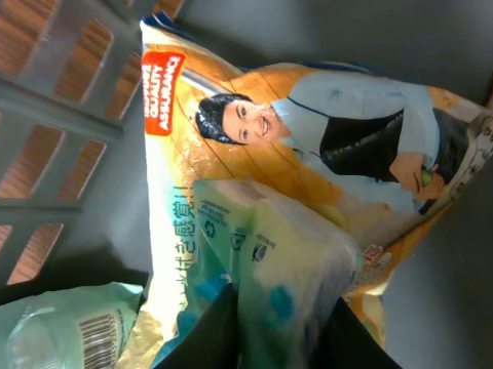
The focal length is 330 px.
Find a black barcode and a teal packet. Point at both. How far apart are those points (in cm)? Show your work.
Black barcode: pixel (98, 327), depth ≈ 12.7 cm
Teal packet: pixel (61, 328), depth ≈ 11.6 cm
Gap across the image ≈ 0.9 cm
Depth gap = 12.7 − 11.6 = 1.1 cm
Straight-line distance = √(gap across the image² + depth gap²) = √(0.9² + 1.1²) = 1.4 cm
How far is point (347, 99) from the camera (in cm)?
11.3
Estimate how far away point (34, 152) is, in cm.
10.4
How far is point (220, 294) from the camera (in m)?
0.085
